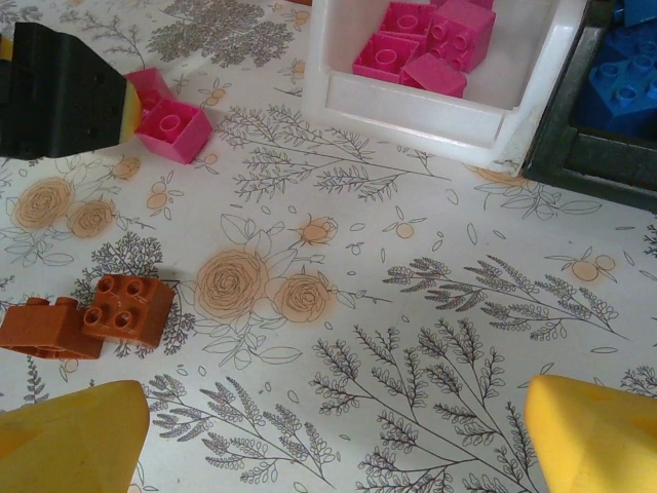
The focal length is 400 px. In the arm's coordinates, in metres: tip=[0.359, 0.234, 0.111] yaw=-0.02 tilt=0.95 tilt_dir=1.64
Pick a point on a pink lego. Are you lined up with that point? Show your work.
Pink lego: at (427, 72)
Spot straight below the gripper: (363, 431)
Gap right in the image ≈ 0.048 m
Gap up in the image ≈ 0.176 m
Image right, in the arm's axes = (cos(yaw), sin(yaw)) = (cos(-0.02), sin(-0.02)) = (1.000, -0.020)
Image up, in the arm's axes = (-sin(yaw), cos(yaw)) = (0.020, 1.000)
Move = gap right × image right + gap up × image up = 0.048 × (1.000, -0.020) + 0.176 × (0.020, 1.000) = (0.052, 0.175) m
New position = tip + move = (0.359, 0.234) + (0.052, 0.175) = (0.411, 0.409) m
Length of the move = √(0.052² + 0.175²) = 0.183 m
Lined up (within 0.02 m)? 0.183 ≥ 0.02, so no
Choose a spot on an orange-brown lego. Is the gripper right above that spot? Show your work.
Orange-brown lego: at (130, 305)
Spot straight below the gripper: (363, 431)
Gap right in the image ≈ -0.109 m
Gap up in the image ≈ 0.057 m
Image right, in the arm's axes = (cos(yaw), sin(yaw)) = (cos(-0.02), sin(-0.02)) = (1.000, -0.020)
Image up, in the arm's axes = (-sin(yaw), cos(yaw)) = (0.020, 1.000)
Move = gap right × image right + gap up × image up = -0.109 × (1.000, -0.020) + 0.057 × (0.020, 1.000) = (-0.108, 0.059) m
New position = tip + move = (0.359, 0.234) + (-0.108, 0.059) = (0.251, 0.293) m
Length of the move = √((-0.108)² + 0.059²) = 0.123 m
Lined up (within 0.02 m)? 0.123 ≥ 0.02, so no
